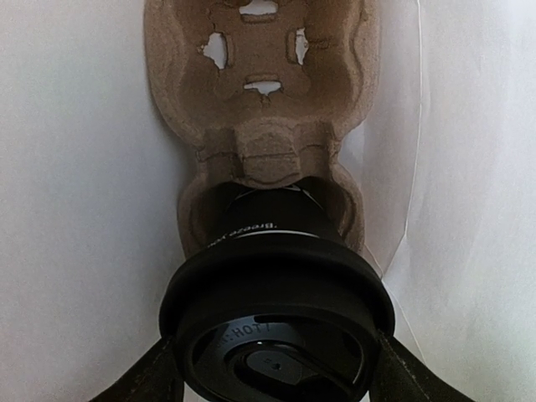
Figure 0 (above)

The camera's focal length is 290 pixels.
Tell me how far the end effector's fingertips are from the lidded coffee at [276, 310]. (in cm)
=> 3.5 cm
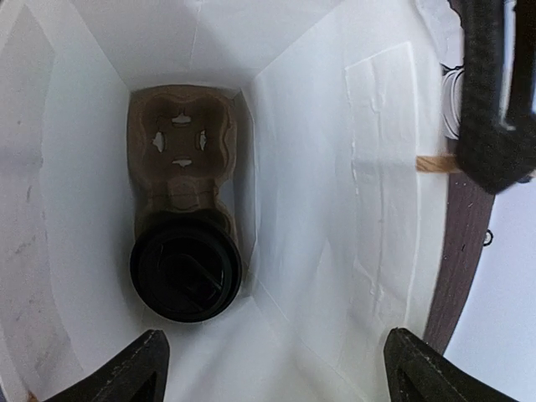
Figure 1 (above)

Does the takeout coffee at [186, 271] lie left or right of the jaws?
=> left
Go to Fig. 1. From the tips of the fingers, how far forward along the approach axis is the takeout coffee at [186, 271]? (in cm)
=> 9.9 cm
